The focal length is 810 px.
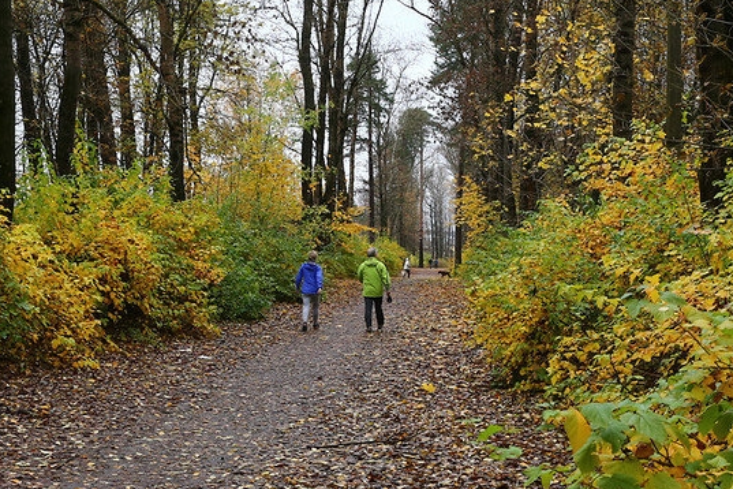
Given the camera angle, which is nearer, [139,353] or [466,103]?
[139,353]

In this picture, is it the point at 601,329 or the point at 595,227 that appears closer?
the point at 601,329

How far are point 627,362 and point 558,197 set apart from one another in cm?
1078

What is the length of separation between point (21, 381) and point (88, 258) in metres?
3.20

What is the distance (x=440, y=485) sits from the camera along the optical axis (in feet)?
24.5

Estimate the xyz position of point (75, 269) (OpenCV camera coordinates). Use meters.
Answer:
(-4.29, 0.40, 11.98)

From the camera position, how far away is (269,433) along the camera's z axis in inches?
369

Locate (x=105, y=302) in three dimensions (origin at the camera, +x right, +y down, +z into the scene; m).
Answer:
(-4.45, 1.02, 13.79)

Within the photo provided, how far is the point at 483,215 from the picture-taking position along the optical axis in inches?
997

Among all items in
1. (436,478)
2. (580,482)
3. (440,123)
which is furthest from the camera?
(440,123)

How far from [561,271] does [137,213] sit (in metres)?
8.74

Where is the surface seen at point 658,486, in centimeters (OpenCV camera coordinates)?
(88, 73, 238)

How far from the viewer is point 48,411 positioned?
9506 mm

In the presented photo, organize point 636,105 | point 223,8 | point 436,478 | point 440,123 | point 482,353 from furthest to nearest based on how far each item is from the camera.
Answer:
point 440,123 → point 223,8 → point 636,105 → point 482,353 → point 436,478

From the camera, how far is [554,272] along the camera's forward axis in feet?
31.9

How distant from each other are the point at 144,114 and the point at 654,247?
1541cm

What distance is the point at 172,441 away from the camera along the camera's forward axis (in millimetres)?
8948

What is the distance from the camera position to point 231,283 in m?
18.8

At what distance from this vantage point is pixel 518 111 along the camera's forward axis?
19.4 meters

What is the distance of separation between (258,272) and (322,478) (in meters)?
13.8

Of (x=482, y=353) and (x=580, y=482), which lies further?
(x=482, y=353)

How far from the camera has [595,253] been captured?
9.77 meters

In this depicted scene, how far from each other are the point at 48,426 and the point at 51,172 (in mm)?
5820
